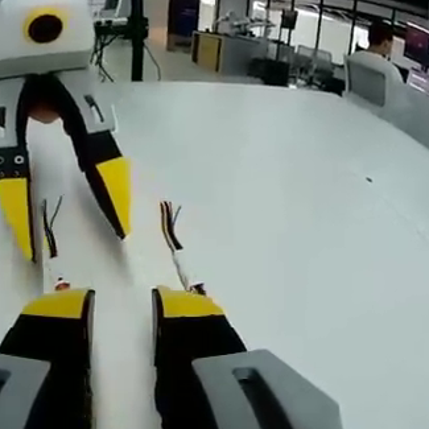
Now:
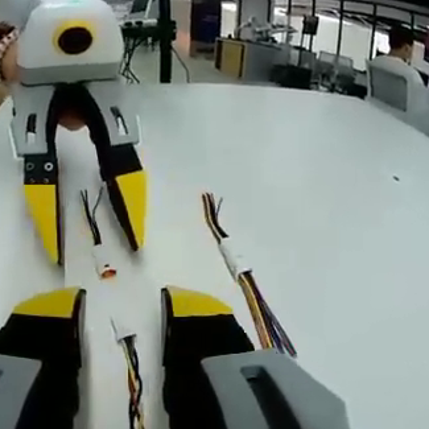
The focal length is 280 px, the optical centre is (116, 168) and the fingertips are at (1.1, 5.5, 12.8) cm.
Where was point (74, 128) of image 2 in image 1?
[47, 121]
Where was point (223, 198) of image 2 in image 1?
[183, 206]
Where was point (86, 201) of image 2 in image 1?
[45, 212]
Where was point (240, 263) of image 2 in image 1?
[192, 276]
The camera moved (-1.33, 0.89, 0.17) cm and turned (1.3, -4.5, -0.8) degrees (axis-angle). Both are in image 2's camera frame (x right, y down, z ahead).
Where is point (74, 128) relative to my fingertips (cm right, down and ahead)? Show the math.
Match in image 1: (47, 121)
Lens distortion: too large to triangulate
Depth by eye ≈ 25.0 cm
Right of the camera = (x - centre x) · depth / focal length = (74 - 116) · 25.0 / 280 = -3.8 cm
Down from the camera = (y - centre y) · depth / focal length = (128 - 168) · 25.0 / 280 = -3.6 cm
Offset = (right, down, depth) - fingertips = (-3.8, -3.6, 25.0) - (1.1, 5.5, 12.8) = (-4.9, -9.1, 12.2) cm
Between the fingers? no
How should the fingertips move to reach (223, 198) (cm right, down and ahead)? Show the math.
Match in image 1: (183, 206)
Lens distortion: too large to triangulate
Depth by eye ≈ 23.9 cm
Right of the camera ≈ 9.6 cm
Down from the camera ≈ 2.7 cm
Offset = (right, down, depth) - fingertips = (9.6, 2.7, 23.9) - (1.1, 5.5, 12.8) = (8.5, -2.8, 11.1) cm
Between the fingers? no
